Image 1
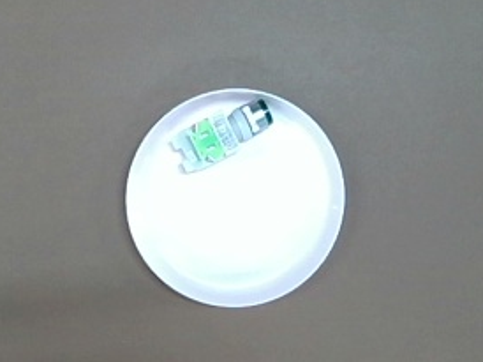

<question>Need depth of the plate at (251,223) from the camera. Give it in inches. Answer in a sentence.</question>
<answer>It's roughly 23.6 in from the lens.</answer>
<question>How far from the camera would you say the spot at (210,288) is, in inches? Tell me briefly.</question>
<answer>23.3 in, roughly.</answer>
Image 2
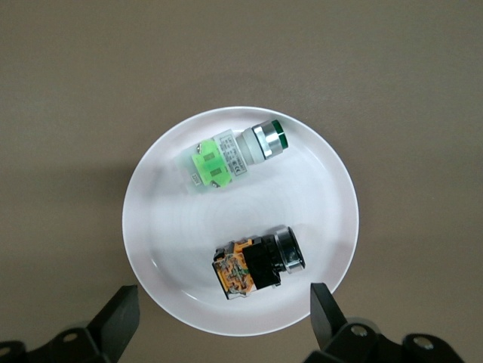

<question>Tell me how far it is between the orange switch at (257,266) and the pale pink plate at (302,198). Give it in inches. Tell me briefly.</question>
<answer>Approximately 2.6 in.</answer>
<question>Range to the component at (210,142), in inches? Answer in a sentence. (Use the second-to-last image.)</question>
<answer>The depth is 22.3 in.</answer>
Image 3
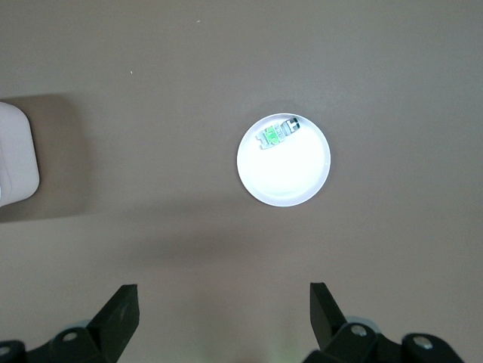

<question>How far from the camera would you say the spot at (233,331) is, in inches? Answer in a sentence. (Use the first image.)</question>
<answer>Its depth is about 23.8 in.</answer>
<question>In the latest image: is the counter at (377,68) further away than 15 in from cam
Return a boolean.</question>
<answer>true</answer>
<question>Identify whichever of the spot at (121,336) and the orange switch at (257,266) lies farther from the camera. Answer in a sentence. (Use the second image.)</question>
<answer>It's the orange switch at (257,266).</answer>
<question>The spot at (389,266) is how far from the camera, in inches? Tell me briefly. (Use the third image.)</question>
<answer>24.1 in.</answer>
